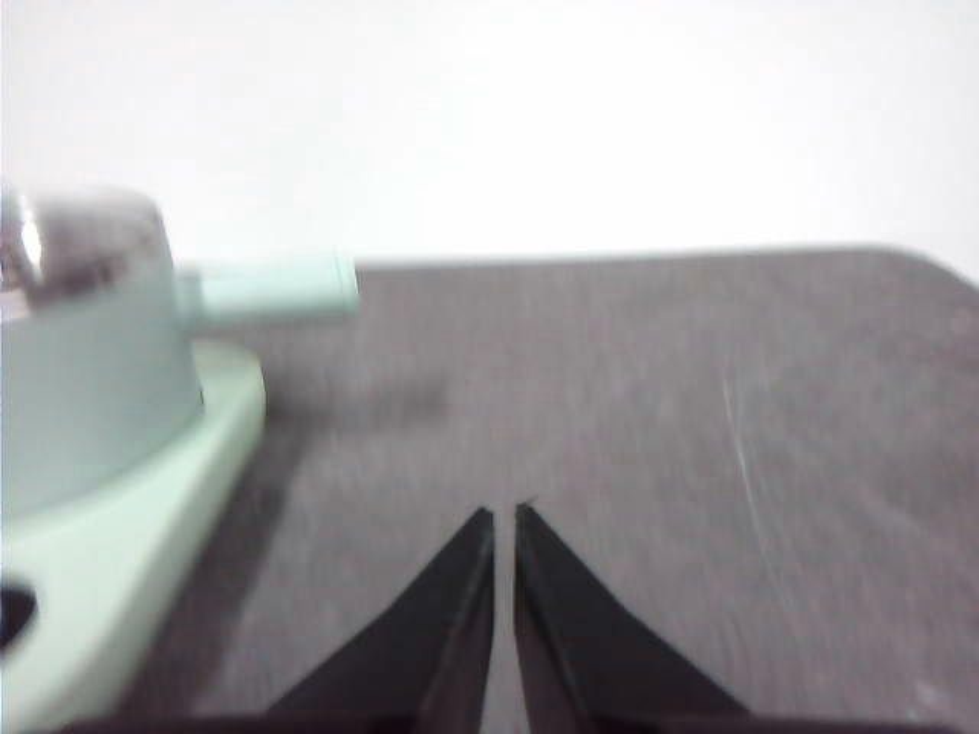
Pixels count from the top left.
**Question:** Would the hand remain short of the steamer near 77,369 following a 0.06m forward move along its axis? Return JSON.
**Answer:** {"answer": true}

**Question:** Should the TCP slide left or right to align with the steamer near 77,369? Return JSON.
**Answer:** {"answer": "left"}

